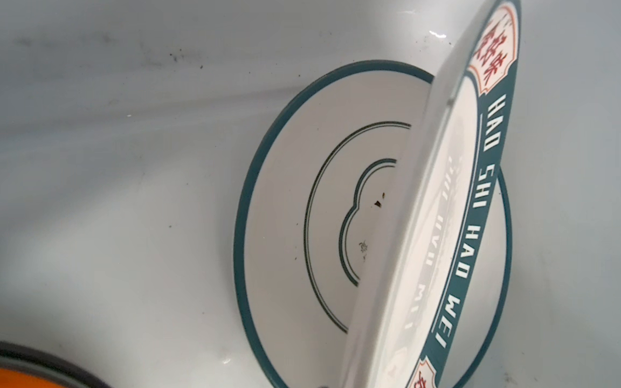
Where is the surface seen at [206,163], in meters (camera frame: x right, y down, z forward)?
(-0.044, -0.012, 0.162)

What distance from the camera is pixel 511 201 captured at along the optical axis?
8.94 inches

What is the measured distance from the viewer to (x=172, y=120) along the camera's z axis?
0.155m

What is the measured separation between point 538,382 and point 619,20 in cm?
21.2

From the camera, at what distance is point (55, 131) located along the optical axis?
5.42 inches

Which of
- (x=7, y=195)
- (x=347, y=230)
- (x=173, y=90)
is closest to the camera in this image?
(x=7, y=195)

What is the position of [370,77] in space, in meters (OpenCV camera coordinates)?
(0.034, -0.060, 0.200)

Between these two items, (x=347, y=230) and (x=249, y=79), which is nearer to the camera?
(x=249, y=79)

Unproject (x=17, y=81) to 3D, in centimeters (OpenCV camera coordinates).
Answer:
(-9.6, -3.5, 12.9)

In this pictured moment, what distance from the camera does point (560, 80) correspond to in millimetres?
186

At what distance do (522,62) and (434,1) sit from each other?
0.065m

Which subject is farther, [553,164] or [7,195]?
[553,164]

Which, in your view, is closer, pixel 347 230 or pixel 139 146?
pixel 139 146

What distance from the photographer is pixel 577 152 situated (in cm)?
18.7

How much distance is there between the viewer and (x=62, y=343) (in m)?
0.139

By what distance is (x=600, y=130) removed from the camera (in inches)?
6.91

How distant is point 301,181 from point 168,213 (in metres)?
0.061

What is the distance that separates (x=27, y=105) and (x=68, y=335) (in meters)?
0.077

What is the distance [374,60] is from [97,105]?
133mm

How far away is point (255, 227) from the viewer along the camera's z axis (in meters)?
0.171

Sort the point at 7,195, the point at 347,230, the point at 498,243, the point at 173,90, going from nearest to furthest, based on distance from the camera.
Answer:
the point at 7,195, the point at 173,90, the point at 347,230, the point at 498,243

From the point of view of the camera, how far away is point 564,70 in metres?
0.183

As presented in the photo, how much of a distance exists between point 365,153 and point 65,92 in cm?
13.3
